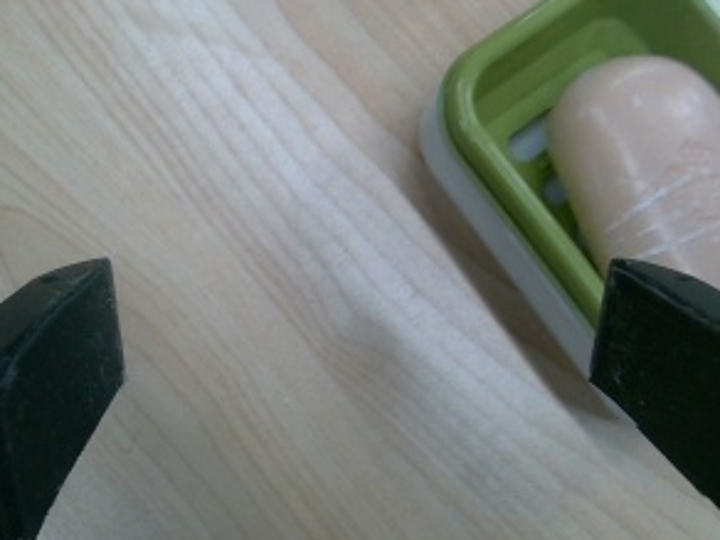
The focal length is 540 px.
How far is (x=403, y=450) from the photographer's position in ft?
0.540

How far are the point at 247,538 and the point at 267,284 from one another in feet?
0.244

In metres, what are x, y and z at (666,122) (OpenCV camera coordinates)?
(0.085, -0.041, 0.153)

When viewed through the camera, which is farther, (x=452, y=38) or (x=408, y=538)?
(x=452, y=38)

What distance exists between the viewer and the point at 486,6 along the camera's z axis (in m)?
0.194

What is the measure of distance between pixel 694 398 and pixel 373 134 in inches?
5.03

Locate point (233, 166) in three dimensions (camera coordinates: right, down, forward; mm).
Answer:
(-41, -33, 170)

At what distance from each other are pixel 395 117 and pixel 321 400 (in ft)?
0.315

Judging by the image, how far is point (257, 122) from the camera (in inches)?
6.83

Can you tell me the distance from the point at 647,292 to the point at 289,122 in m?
0.125

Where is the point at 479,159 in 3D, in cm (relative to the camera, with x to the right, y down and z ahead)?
(3.2, -3.0, 14.6)

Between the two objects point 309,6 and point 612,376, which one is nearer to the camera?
point 612,376

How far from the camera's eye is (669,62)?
16.3 cm

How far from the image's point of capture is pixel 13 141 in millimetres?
160

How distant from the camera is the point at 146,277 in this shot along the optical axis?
160 millimetres

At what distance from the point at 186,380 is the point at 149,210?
0.054 meters

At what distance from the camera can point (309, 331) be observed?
0.543 ft

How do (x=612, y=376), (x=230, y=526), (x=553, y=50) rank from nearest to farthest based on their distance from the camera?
(x=612, y=376) < (x=230, y=526) < (x=553, y=50)

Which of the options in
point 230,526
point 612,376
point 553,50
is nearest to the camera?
point 612,376

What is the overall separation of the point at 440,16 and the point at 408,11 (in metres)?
0.012

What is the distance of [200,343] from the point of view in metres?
0.160

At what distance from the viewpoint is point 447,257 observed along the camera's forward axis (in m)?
0.176
